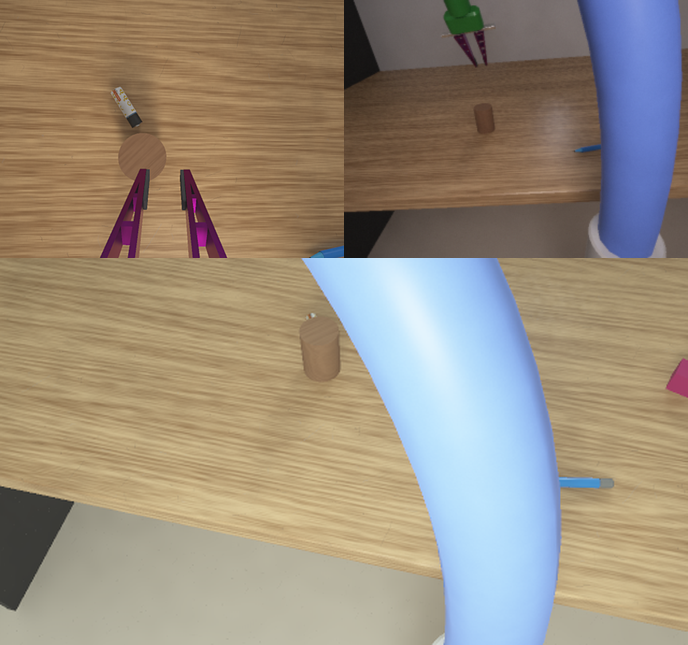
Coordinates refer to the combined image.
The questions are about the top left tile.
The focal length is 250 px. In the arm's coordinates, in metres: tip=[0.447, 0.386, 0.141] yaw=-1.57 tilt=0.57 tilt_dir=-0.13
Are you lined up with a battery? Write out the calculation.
Battery: at (126, 107)
Going straight down, the gripper lands at: (156, 158)
Offset right in the image: about -0.033 m
Offset up in the image: about 0.054 m
Image right, in the arm's axes = (cos(yaw), sin(yaw)) = (cos(-1.57), sin(-1.57)) = (0.001, -1.000)
Image up, in the arm's axes = (-sin(yaw), cos(yaw)) = (1.000, 0.001)
Move = offset right * image right + offset up * image up = -0.033 * (0.001, -1.000) + 0.054 * (1.000, 0.001) = (0.054, 0.033) m
Target = tip + move = (0.447, 0.386) + (0.054, 0.033) = (0.501, 0.419) m
Length of the move = sqrt(0.054^2 + 0.033^2) = 0.063 m
Lined up (within 0.02 m)? 0.063 >= 0.02, so no
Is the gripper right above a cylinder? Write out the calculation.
Cylinder: at (142, 155)
Going straight down, the gripper lands at: (156, 158)
Offset right in the image: about -0.013 m
Offset up in the image: about 0.002 m
Image right, in the arm's axes = (cos(yaw), sin(yaw)) = (cos(-1.57), sin(-1.57)) = (0.001, -1.000)
Image up, in the arm's axes = (-sin(yaw), cos(yaw)) = (1.000, 0.001)
Move = offset right * image right + offset up * image up = -0.013 * (0.001, -1.000) + 0.002 * (1.000, 0.001) = (0.002, 0.013) m
Target = tip + move = (0.447, 0.386) + (0.002, 0.013) = (0.449, 0.399) m
Length of the move = sqrt(0.002^2 + 0.013^2) = 0.013 m
Lined up (within 0.02 m)? 0.013 < 0.02, so yes
